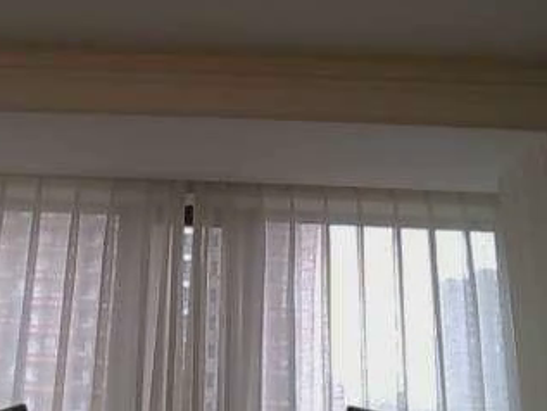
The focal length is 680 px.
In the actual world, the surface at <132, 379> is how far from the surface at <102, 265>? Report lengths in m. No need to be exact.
About 0.58m.
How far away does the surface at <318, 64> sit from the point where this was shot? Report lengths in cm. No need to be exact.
About 271cm.
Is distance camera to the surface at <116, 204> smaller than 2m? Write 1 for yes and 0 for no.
0
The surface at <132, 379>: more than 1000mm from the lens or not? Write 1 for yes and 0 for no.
1
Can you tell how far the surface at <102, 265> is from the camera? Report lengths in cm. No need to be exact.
About 324cm.
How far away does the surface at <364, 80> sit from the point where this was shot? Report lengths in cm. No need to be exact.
About 272cm.
